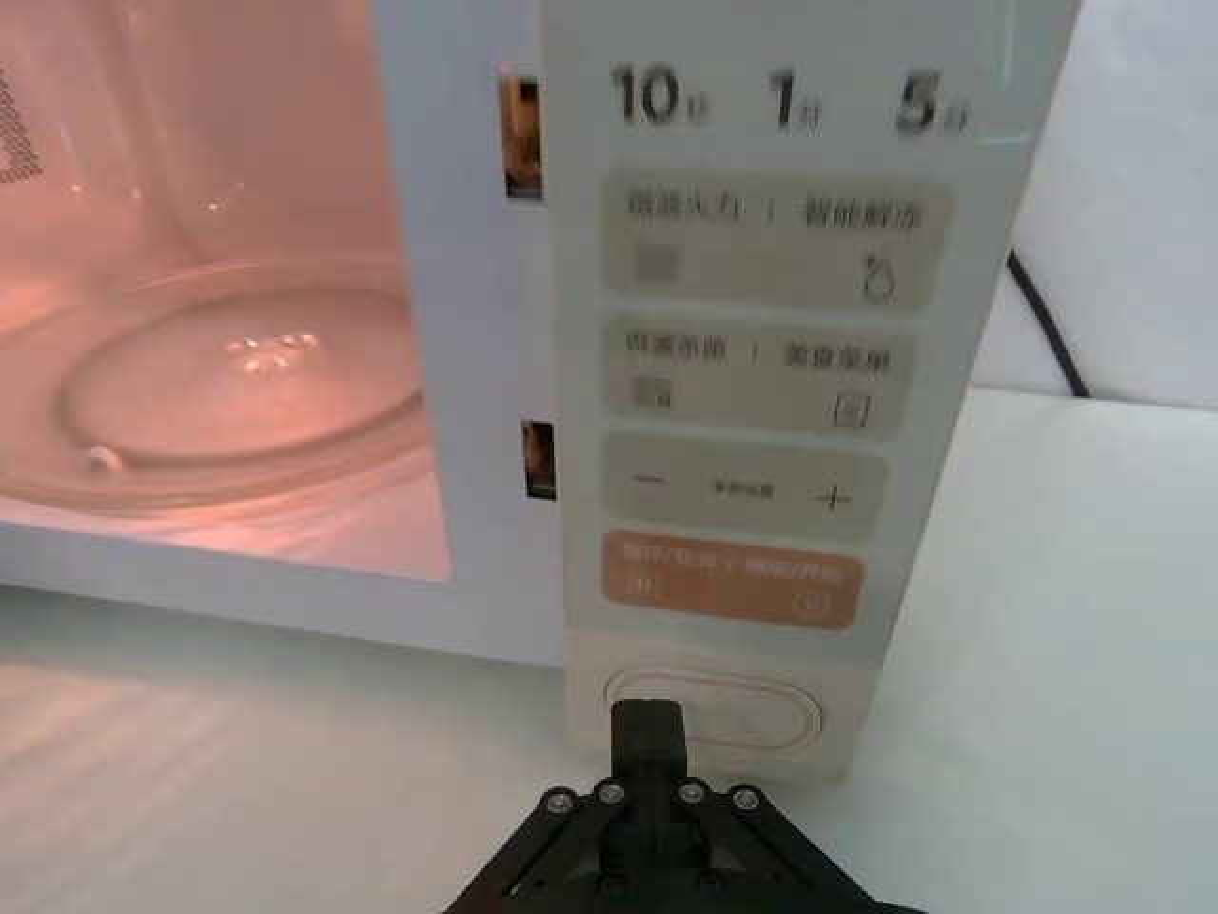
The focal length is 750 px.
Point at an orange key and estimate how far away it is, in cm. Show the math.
Location: (733, 581)
Edges: (605, 566), (858, 595)
Apparent size = √((858 − 605)² + (595 − 566)²) = 255 px
Physical size ≈ 5.7 cm
Depth = focal length × physical size ÷ apparent size = 750 × 5.7 ÷ 255 = 16.8 cm
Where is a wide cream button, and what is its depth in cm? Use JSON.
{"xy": [752, 715], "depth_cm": 19.4}
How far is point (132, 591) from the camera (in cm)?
26.2
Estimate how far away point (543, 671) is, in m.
0.26
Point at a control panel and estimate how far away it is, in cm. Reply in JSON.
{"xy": [752, 381], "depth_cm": 14.2}
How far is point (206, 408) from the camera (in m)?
0.31
